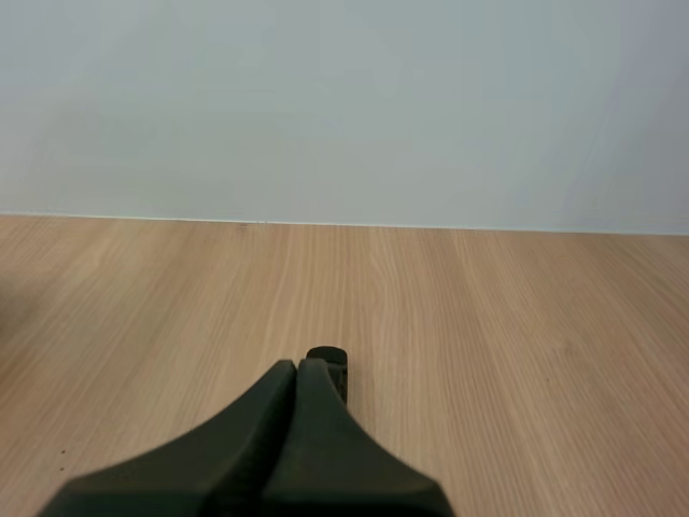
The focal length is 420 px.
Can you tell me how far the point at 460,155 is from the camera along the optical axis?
392 millimetres

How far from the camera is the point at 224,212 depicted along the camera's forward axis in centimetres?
43.2

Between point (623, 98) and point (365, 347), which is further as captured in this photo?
point (623, 98)

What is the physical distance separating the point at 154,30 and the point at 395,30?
19.3cm

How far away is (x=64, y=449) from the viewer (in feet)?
0.752

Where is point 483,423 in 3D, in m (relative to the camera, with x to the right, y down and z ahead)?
(0.083, 0.097, 0.250)

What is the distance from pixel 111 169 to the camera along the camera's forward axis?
0.406 meters

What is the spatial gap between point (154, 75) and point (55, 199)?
0.183 metres

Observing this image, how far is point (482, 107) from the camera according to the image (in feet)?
1.194

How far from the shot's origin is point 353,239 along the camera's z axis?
0.417m

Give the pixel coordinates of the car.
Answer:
(332,359)

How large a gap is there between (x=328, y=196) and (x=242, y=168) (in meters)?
0.088

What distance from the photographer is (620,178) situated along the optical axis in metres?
0.403

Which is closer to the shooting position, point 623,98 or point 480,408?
point 480,408

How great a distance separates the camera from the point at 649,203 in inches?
16.48

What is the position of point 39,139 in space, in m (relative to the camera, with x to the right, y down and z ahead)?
(-0.290, -0.116, 0.389)

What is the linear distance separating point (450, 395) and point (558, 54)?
0.937 feet

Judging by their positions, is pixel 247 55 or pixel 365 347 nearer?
pixel 365 347
